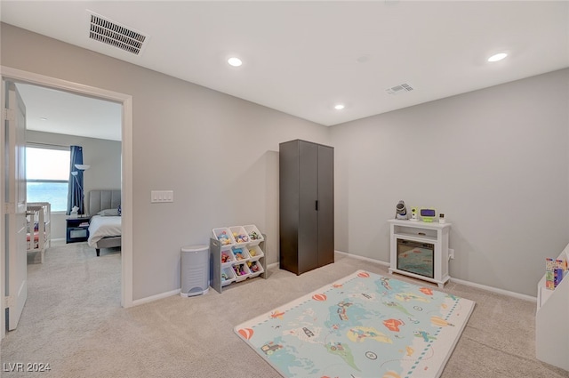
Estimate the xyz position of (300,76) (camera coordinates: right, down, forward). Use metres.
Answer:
(0.20, -1.35, 2.72)

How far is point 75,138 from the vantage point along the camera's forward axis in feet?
19.2

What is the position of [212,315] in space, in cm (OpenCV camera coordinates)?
(-72, 126, 228)

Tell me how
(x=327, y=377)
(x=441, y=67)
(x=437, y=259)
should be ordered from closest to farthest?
(x=327, y=377)
(x=441, y=67)
(x=437, y=259)

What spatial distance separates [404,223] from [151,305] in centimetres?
338

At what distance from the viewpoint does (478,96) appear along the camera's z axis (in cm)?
301

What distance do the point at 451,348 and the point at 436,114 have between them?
298cm

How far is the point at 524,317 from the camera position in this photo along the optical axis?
89.3 inches

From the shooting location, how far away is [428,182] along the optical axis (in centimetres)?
346

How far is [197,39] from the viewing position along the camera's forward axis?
6.76 ft

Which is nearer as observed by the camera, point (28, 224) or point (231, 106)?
point (231, 106)

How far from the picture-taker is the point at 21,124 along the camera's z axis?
243 cm

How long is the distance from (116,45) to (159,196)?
1511mm

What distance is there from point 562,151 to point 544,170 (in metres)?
0.24

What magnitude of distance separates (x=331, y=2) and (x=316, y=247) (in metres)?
3.05

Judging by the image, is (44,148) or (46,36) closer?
(46,36)

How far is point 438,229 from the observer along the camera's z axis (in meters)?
3.00

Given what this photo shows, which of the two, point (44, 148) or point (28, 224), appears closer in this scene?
point (28, 224)

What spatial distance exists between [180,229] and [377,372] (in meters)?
2.39

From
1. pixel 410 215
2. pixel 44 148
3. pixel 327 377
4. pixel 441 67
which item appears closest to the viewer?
pixel 327 377

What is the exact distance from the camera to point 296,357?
5.64 feet

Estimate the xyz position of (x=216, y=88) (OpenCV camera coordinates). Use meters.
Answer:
(-0.90, -1.34, 3.04)

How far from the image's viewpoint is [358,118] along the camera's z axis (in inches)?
168
